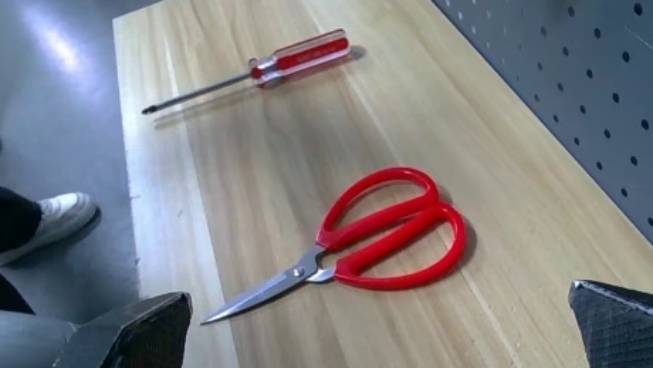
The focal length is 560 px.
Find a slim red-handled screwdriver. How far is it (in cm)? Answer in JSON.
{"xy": [325, 49], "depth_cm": 46.0}
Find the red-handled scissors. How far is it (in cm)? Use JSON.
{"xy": [419, 213], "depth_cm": 34.2}
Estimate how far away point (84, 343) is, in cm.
7.4
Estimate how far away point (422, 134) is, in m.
0.389
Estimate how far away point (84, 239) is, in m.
1.404
